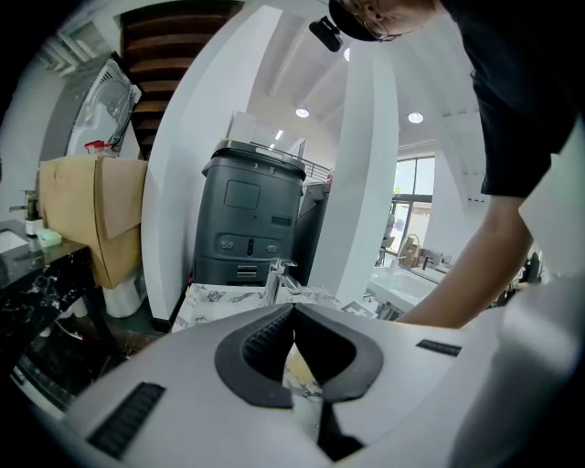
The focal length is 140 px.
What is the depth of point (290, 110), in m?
4.143
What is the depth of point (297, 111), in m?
4.059
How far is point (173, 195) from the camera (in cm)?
51.9
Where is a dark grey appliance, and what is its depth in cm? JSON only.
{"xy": [252, 190], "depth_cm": 63.1}
